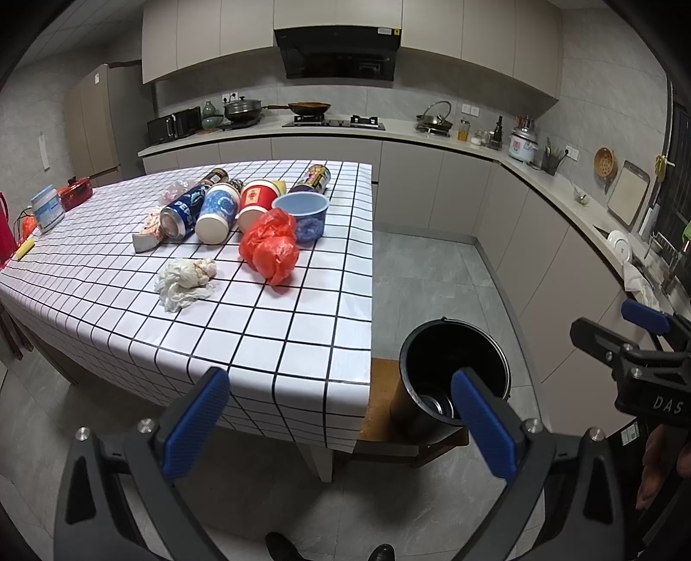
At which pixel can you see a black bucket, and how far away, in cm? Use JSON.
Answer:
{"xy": [432, 367], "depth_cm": 62.5}

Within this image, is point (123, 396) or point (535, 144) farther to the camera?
point (535, 144)

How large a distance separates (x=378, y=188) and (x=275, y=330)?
1760mm

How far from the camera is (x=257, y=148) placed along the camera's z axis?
5.340ft

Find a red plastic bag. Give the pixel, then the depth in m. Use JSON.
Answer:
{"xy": [271, 247], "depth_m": 0.286}

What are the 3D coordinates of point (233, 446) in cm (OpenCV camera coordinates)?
(-42.3, 62.3, 89.3)

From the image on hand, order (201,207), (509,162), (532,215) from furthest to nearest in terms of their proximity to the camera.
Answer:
(509,162)
(532,215)
(201,207)

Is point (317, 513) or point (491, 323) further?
point (491, 323)

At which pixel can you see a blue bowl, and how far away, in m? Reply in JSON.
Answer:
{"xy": [302, 216], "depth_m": 0.339}

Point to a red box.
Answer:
(76, 193)

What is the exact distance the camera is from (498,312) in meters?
1.472

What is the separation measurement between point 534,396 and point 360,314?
4.491 ft

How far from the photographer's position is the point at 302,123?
1.610m

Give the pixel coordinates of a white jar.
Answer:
(46, 208)

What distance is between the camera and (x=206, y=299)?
28.8 cm

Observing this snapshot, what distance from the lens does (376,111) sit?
1810 mm

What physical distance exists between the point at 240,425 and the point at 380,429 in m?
0.411

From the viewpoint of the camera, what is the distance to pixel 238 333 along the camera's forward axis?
25.5cm

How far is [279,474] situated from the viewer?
0.829m

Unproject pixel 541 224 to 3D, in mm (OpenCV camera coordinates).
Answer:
(1086, -373, 1063)

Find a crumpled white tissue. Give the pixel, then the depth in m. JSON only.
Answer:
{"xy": [187, 282], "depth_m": 0.274}

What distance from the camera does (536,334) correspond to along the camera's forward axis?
43.66 inches

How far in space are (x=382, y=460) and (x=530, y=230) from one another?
1387 millimetres
